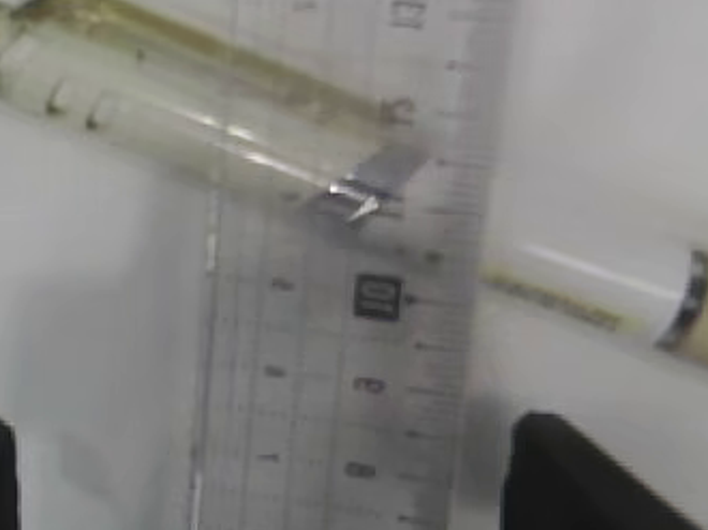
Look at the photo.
Question: How far is pixel [198, 380] from pixel [166, 26]? Use inches. Tell me briefly.
Answer: Straight-line distance, pixel [198, 380] to pixel [166, 26]: 1.7 inches.

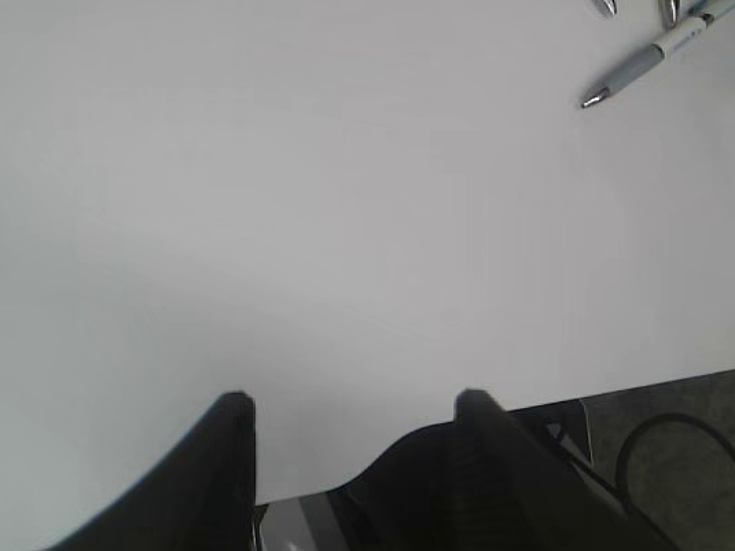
Question: How far is pixel [459, 311] from pixel [24, 498]? Use inches. Tell me briefly.
Answer: Straight-line distance, pixel [459, 311] to pixel [24, 498]: 9.7 inches.

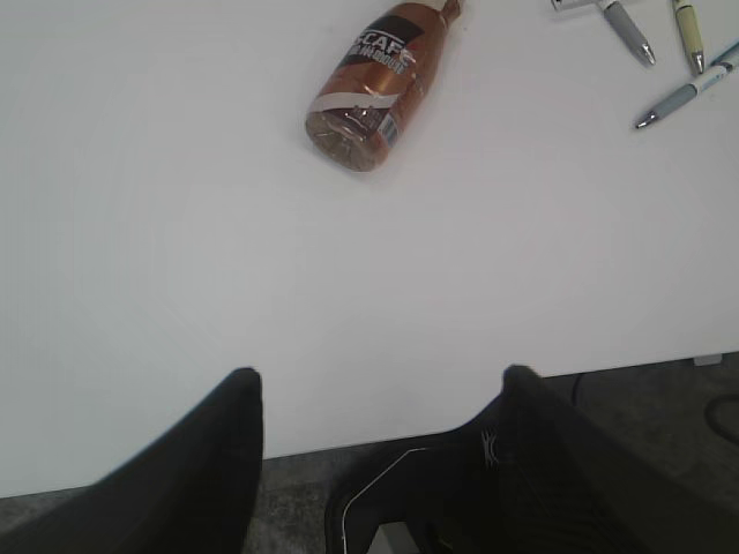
Question: How far is pixel [188, 136] from pixel [274, 246]? Use inches. Tell me briefly.
Answer: Straight-line distance, pixel [188, 136] to pixel [274, 246]: 3.7 inches.

